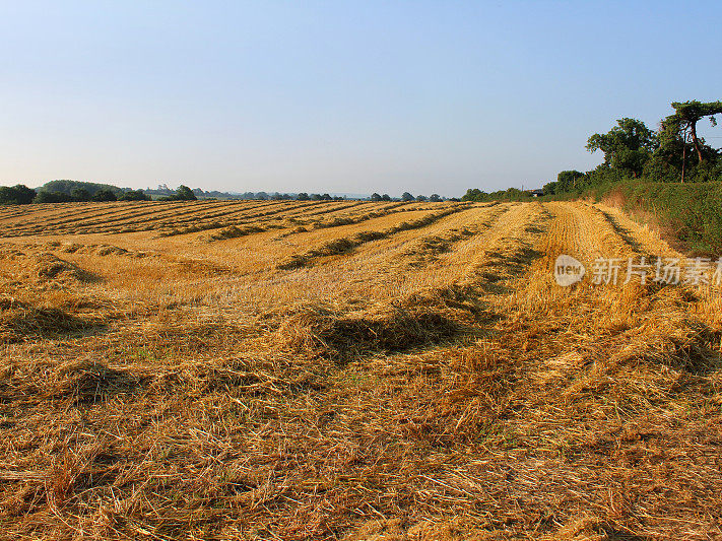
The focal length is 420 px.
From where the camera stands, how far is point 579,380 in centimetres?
441

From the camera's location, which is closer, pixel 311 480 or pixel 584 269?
pixel 311 480

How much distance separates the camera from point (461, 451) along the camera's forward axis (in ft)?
10.7

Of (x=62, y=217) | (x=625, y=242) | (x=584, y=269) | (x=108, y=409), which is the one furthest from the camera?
(x=62, y=217)

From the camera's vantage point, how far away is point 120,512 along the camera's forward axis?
8.63 feet

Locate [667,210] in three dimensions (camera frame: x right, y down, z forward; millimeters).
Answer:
(13230, -2580, 17626)

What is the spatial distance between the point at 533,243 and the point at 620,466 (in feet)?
43.5

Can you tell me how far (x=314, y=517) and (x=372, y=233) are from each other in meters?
16.6

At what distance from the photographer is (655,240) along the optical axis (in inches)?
580

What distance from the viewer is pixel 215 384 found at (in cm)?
425

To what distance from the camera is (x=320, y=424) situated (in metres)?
3.65

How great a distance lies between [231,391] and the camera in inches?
163

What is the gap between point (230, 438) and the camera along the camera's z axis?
11.1 ft

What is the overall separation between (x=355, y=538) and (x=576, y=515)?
1.39m

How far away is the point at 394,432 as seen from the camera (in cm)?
348

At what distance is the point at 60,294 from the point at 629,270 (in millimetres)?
10790

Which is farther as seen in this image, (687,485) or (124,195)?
(124,195)

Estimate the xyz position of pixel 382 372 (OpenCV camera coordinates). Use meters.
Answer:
(0.24, 1.13, 4.65)

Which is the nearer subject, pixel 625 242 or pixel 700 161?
pixel 625 242

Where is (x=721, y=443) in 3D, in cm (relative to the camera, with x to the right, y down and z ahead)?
(296, 141, 334)

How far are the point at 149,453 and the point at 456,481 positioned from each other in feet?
7.45

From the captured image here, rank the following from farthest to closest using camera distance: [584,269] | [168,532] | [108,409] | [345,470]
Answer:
[584,269] > [108,409] > [345,470] > [168,532]

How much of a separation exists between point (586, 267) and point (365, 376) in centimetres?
842
